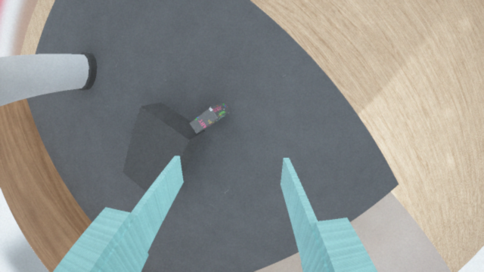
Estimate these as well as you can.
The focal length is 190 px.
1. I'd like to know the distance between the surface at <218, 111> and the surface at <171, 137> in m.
0.07
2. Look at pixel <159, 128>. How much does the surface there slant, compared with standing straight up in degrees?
90
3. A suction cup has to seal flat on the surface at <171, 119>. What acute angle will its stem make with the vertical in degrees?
90
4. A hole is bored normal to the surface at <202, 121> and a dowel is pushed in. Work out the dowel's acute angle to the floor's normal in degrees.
0
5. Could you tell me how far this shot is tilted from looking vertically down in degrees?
18
